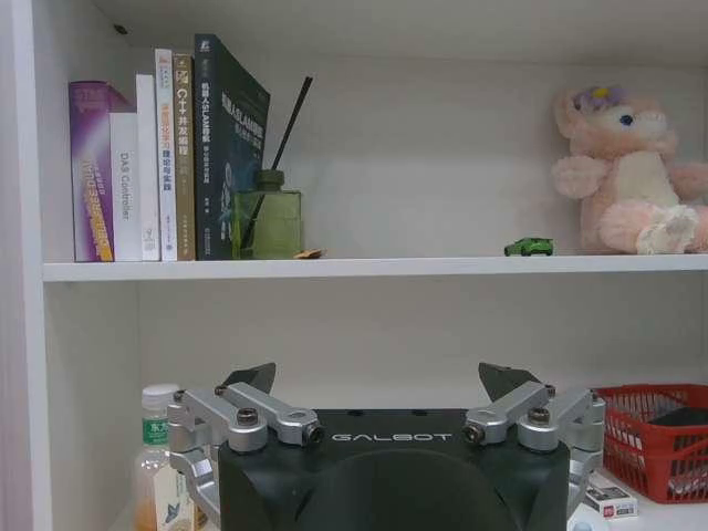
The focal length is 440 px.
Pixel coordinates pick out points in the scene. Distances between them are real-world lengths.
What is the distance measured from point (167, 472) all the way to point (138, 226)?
27.3 centimetres

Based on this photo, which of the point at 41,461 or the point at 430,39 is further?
the point at 430,39

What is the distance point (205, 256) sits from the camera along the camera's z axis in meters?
0.49

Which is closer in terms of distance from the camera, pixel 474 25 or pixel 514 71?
pixel 474 25

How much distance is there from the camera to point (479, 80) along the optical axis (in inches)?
27.99

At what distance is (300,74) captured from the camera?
2.238 feet

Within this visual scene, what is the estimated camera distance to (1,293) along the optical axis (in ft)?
2.15

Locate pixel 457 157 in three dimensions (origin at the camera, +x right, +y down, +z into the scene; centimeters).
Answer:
(16.8, -18.7, 71.4)

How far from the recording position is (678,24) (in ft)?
2.00

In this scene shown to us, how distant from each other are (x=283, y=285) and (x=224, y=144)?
251 mm

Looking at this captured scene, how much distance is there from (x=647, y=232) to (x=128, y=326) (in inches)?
28.05

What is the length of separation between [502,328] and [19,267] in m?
0.78

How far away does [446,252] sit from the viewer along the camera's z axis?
0.72 m

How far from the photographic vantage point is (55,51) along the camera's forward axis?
46.0 cm

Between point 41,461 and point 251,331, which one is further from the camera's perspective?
point 251,331

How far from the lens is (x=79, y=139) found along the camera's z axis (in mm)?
484

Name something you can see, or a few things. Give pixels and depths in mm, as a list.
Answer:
- tiny green toy car [528, 247]: 558 mm

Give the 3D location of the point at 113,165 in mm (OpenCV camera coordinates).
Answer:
(-274, -120, 489)
